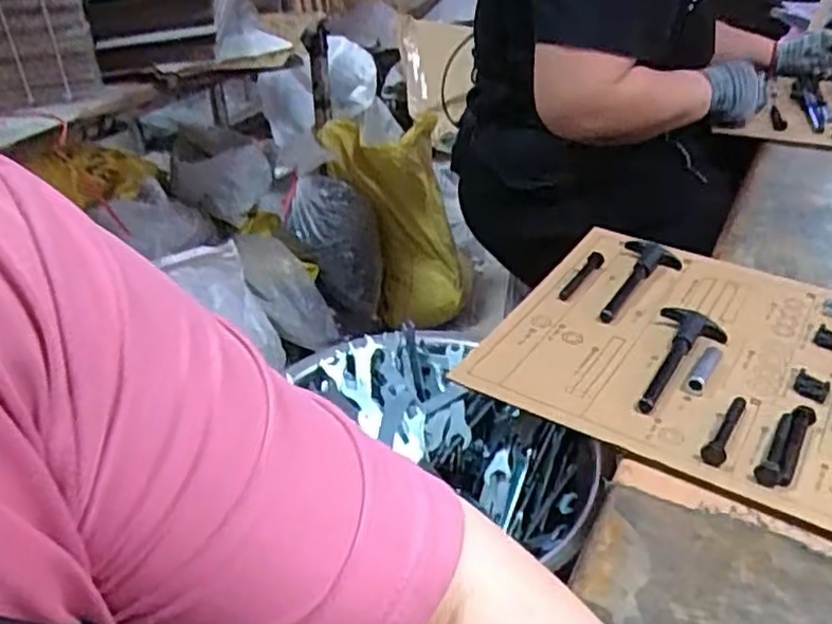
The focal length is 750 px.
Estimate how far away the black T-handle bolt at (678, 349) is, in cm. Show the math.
Endpoints: (637, 409), (723, 330)
Actual size: about 9.2 cm
Size in the image = sqrt((723 - 637)^2 + (409 - 330)^2) = 117 px
Depth = focal length * actual size / size in the image = 750 * 9.2 / 117 = 59.0 cm
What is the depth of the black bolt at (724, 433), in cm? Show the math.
Endpoints: (746, 400), (705, 463)
Actual size: about 5.3 cm
Size in the image = sqrt((746 - 705)^2 + (463 - 400)^2) = 75 px
Depth = focal length * actual size / size in the image = 750 * 5.3 / 75 = 53.0 cm
